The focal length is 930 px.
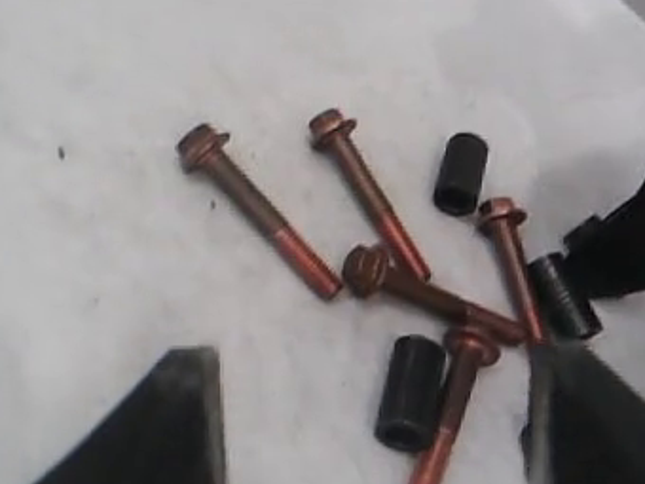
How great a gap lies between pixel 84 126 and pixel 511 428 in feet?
0.581

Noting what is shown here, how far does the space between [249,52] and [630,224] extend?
0.527 ft

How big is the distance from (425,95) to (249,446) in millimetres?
184

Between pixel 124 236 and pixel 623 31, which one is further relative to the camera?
pixel 623 31

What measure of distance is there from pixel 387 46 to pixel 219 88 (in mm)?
95

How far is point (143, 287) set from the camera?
28.9 centimetres

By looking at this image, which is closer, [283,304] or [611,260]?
[283,304]

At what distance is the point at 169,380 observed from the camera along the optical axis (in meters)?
0.107

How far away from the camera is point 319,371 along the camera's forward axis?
30.4 centimetres

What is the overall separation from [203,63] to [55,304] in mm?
117

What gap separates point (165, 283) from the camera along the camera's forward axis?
0.964ft

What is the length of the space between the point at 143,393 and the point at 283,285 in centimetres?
21.0

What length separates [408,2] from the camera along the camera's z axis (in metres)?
0.432

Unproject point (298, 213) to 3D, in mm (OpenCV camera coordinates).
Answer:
(-8, -10, 333)

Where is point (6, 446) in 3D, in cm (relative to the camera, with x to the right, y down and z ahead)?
(-7.9, 5.1, 24.8)

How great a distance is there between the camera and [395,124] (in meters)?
0.382

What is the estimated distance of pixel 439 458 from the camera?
11.70 inches

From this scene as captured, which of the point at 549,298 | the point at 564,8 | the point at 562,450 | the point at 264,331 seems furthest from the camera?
the point at 564,8

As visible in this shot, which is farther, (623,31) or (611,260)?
(623,31)

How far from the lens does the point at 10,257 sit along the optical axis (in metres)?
0.274

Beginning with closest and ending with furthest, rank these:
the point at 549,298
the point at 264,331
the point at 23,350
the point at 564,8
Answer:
1. the point at 23,350
2. the point at 264,331
3. the point at 549,298
4. the point at 564,8

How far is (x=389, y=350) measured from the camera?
12.66 inches

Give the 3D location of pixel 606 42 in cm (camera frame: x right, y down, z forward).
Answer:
(15.4, -10.8, 49.7)
